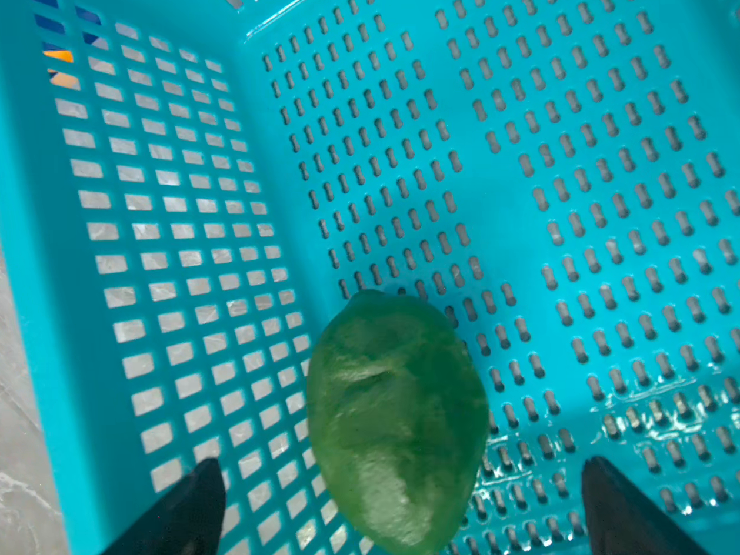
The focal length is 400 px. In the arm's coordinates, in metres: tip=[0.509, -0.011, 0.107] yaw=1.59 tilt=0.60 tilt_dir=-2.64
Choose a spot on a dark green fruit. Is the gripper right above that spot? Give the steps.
Dark green fruit: pixel (395, 423)
Where the gripper would land: (428, 426)
Gap right in the picture ≈ -0.011 m
Gap up in the picture ≈ 0.001 m
Picture right, in the arm's axes = (cos(yaw), sin(yaw)) = (cos(1.59), sin(1.59)) = (-0.019, 1.000)
Picture up, in the arm's axes = (-sin(yaw), cos(yaw)) = (-1.000, -0.019)
Move = gap right · picture right + gap up · picture up = -0.011 · (-0.019, 1.000) + 0.001 · (-1.000, -0.019) = (-0.001, -0.011) m
Goal = tip + move = (0.509, -0.011) + (-0.001, -0.011) = (0.508, -0.022) m
Distance to move = √((-0.001)² + (-0.011)²) = 0.011 m
Lined up (within 0.02 m)? 0.011 < 0.02, so yes
